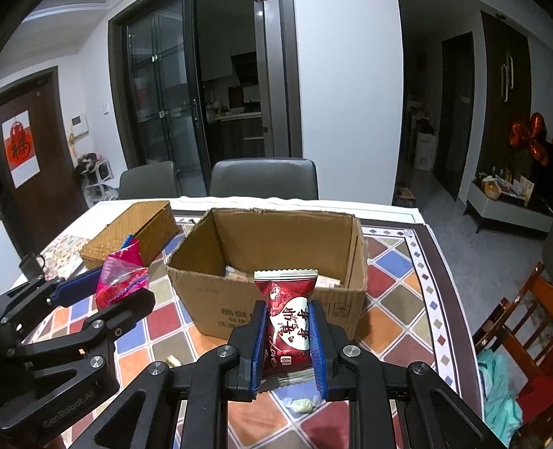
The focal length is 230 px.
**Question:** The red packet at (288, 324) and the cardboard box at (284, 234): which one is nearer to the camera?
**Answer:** red packet

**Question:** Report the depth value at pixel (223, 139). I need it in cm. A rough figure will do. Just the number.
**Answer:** 345

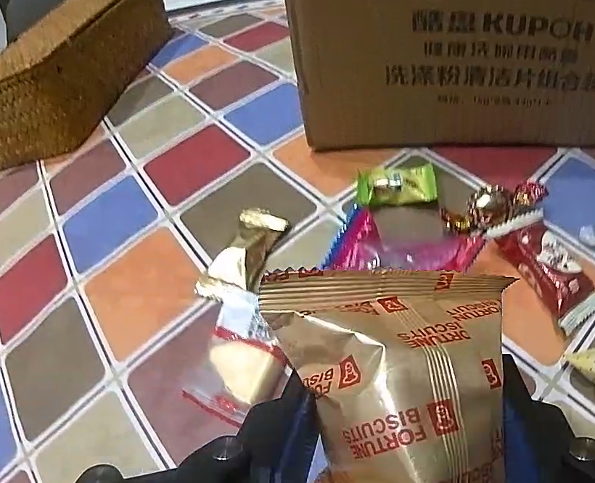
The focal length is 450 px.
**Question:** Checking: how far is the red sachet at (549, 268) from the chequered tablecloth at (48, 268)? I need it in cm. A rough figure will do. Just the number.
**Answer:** 30

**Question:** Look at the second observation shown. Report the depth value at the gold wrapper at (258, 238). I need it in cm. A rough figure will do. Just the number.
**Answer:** 24

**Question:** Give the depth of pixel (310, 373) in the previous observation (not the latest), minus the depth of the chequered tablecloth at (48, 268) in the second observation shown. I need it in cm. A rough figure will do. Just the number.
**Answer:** -18

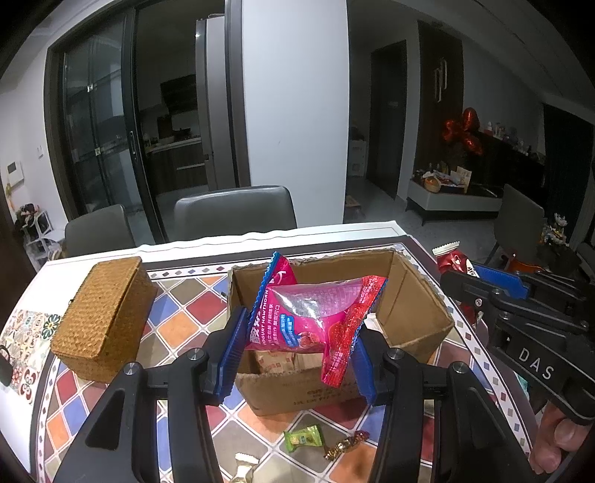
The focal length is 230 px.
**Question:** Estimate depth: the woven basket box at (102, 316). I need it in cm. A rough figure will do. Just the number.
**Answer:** 27

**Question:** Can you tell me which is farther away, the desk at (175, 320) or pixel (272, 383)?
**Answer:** desk at (175, 320)

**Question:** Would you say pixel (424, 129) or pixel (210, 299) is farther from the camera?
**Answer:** pixel (424, 129)

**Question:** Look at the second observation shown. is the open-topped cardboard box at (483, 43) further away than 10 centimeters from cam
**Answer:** yes

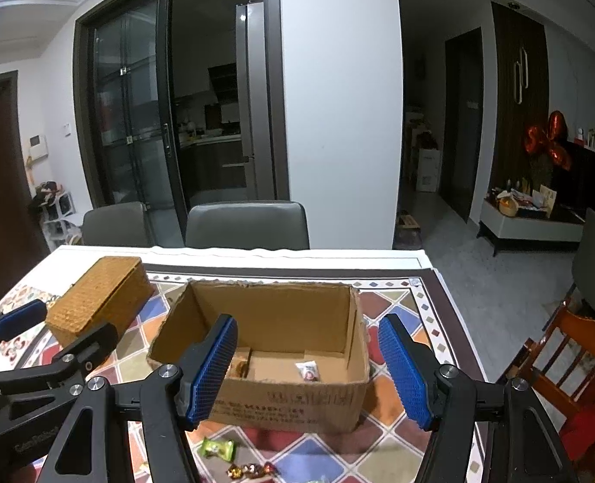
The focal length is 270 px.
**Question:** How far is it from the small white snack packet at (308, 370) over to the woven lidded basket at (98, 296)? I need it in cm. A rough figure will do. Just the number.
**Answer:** 42

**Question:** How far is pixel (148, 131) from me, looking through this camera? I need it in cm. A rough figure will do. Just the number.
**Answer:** 144

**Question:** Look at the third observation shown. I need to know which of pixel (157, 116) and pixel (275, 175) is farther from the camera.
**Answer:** pixel (157, 116)

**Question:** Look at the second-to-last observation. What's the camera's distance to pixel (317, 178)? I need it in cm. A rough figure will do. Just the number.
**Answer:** 134

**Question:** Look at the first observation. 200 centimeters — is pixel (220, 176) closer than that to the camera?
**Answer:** yes

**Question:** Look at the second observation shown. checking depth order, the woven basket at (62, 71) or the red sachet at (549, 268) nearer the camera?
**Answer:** red sachet

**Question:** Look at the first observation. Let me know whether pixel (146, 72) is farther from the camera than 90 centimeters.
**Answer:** yes

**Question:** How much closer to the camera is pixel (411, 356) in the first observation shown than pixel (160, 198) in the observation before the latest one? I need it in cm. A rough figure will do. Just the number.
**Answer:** 263

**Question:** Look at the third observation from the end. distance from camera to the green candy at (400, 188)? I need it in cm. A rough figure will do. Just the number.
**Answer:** 24

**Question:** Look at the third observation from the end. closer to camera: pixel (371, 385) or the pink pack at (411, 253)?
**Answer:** pixel (371, 385)

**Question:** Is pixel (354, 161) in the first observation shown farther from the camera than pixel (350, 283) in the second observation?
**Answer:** yes

